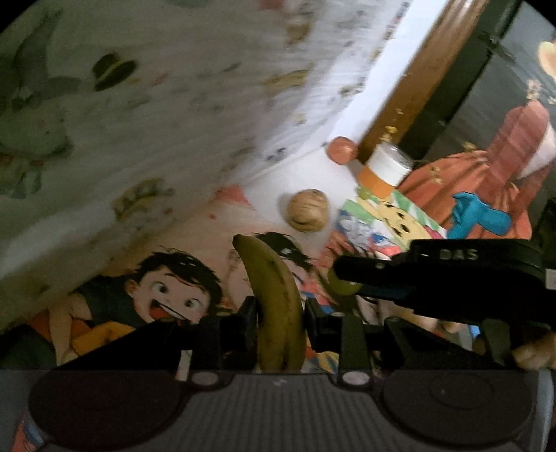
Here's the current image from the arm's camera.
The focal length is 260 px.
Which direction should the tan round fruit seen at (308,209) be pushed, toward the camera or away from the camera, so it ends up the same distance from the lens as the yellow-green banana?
toward the camera

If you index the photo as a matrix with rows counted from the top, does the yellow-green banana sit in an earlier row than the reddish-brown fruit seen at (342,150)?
no

